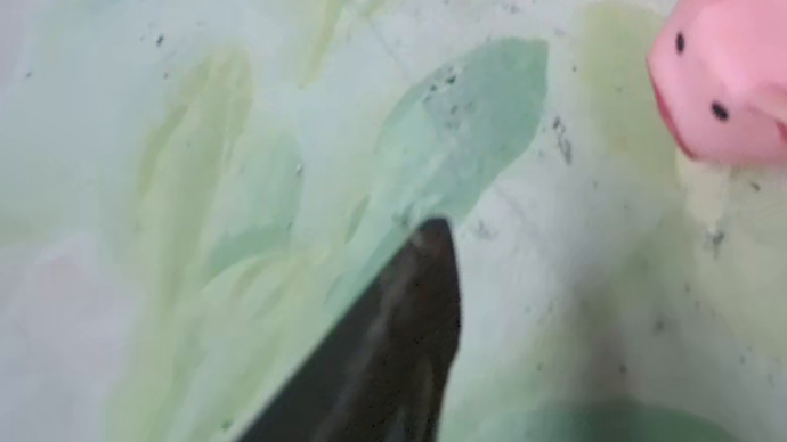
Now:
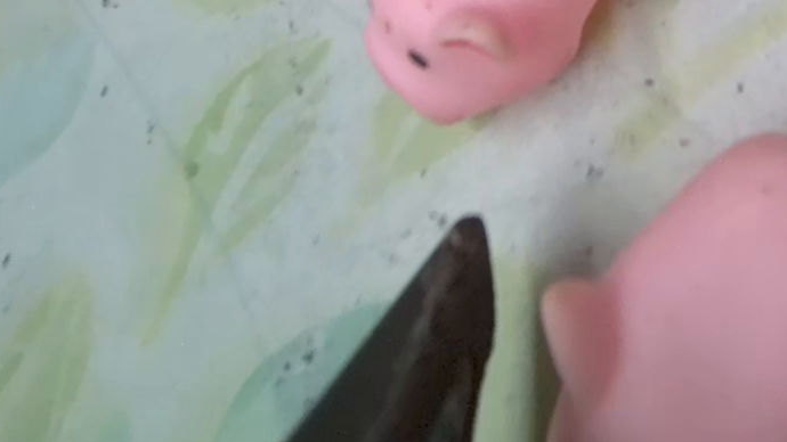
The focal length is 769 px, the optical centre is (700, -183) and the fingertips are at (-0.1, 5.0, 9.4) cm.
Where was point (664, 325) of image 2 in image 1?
out of view
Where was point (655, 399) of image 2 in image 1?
[758, 20]
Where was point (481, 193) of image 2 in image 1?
out of view
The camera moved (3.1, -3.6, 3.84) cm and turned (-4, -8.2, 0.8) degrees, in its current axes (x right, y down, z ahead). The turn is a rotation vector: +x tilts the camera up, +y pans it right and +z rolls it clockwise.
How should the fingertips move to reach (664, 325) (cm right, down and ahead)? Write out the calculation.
Same point in image 1: out of view, so can't triangulate
Depth by eye ≈ 8.0 cm
Right of the camera ≈ -0.4 cm
Down from the camera ≈ 5.0 cm
Offset = (right, down, depth) − fingertips = (-0.4, 5.0, 8.0) − (-0.1, 5.0, 9.4) = (-0.3, 0.0, -1.4) cm
Between the fingers? yes
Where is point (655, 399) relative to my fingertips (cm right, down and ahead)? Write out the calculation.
Same point in image 1: (758, 20)
Lens distortion: small
Corrected for the turn = (758, 20) rotated by (4, 8.2, -0.8) degrees = (871, -34)
Disparity in y = -34 − 399 = -433 px
Pixels from centre = -34 − (-183) = 149 px
Depth = (focal length × move down − pixels from centre × move ahead) ÷ disparity = (769 × (-3.6) − 149 × 3.84) ÷ (-433) = (-2768.4 − 572.16) ÷ (-433) = -3340.56 ÷ (-433) = 7.7 cm
Right of the camera ≈ -0.4 cm
Down from the camera ≈ 5.4 cm
Offset = (right, down, depth) − fingertips = (-0.4, 5.4, 7.7) − (-0.1, 5.0, 9.4) = (-0.3, 0.4, -1.7) cm
Between the fingers? yes
